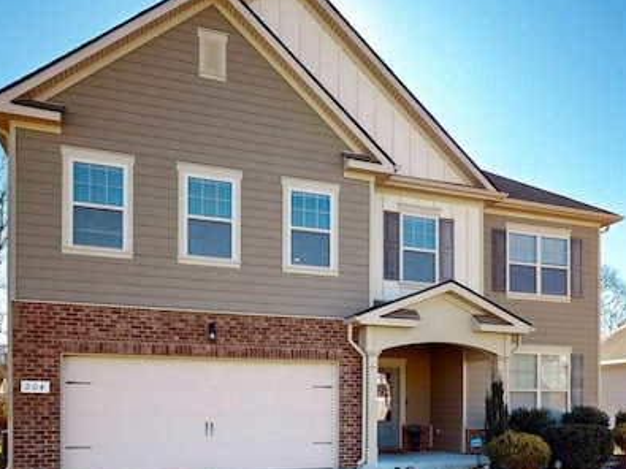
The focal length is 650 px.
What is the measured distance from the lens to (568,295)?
16.1m

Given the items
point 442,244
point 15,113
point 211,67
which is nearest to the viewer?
point 15,113

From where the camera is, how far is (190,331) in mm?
11126

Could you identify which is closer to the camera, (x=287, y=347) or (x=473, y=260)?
(x=287, y=347)

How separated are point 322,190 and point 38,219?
206 inches

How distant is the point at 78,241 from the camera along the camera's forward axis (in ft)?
34.0

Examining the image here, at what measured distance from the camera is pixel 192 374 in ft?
36.9

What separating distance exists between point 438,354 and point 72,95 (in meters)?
9.79

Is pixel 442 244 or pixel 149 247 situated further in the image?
pixel 442 244

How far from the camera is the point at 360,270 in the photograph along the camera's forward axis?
41.9 feet

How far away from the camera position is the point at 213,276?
1138cm

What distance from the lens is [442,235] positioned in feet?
47.5

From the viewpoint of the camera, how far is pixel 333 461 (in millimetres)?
12216

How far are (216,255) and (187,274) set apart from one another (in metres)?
0.63

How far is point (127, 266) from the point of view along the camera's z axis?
10684 millimetres

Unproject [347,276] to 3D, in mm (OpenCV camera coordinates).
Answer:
(653, 802, 12644)

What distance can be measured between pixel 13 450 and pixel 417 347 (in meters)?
9.12

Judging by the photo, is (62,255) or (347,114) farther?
(347,114)

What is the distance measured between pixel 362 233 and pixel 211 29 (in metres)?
4.82

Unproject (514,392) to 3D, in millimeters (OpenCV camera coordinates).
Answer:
(4395, 3467, 14976)

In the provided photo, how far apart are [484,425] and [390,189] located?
17.7 ft

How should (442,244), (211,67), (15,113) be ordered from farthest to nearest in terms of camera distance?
(442,244), (211,67), (15,113)

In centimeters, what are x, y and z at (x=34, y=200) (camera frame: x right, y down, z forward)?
(-448, -55, 1004)
